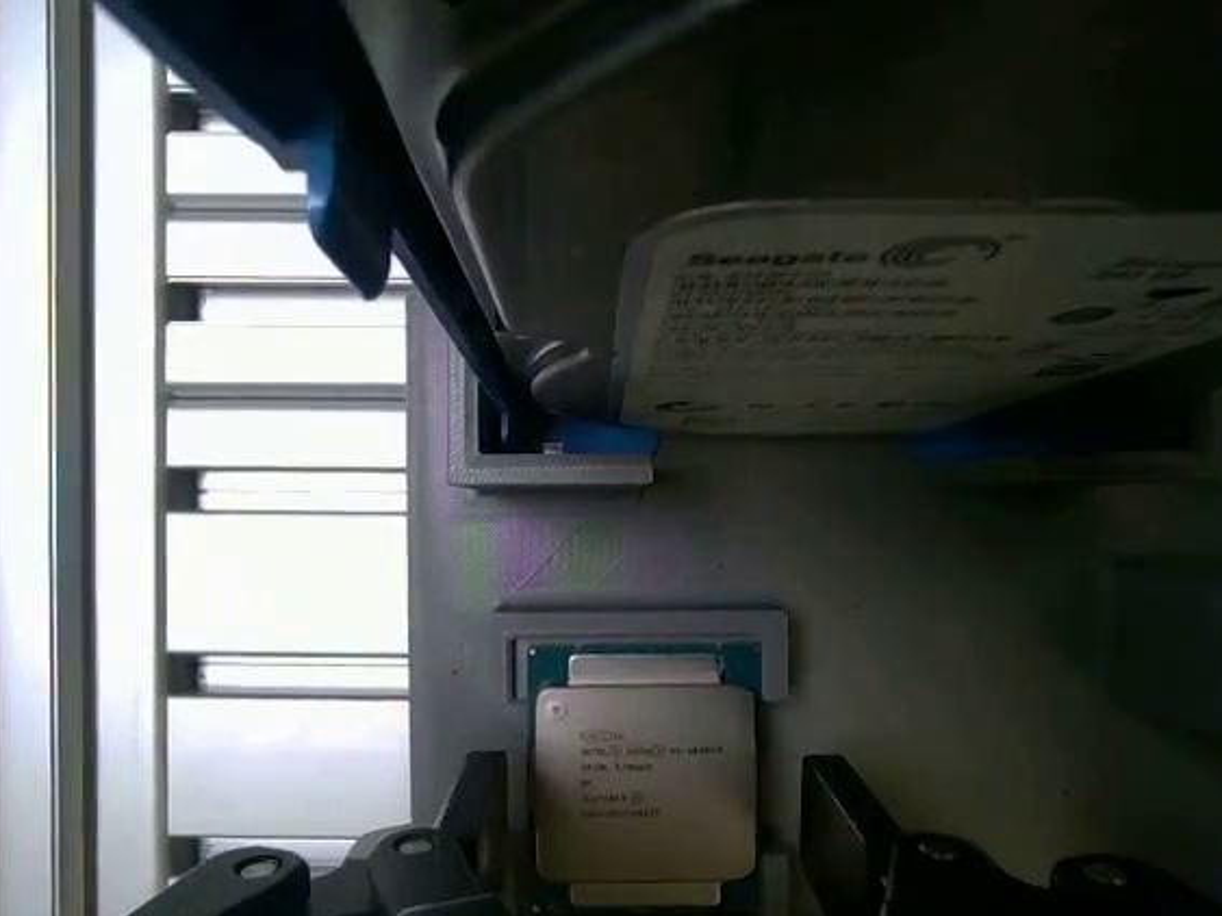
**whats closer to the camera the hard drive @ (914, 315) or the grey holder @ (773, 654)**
That would be the hard drive.

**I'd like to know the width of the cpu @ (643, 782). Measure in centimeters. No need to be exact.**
It measures about 4 centimetres.

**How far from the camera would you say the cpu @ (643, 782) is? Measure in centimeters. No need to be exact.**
16 centimetres from the camera.

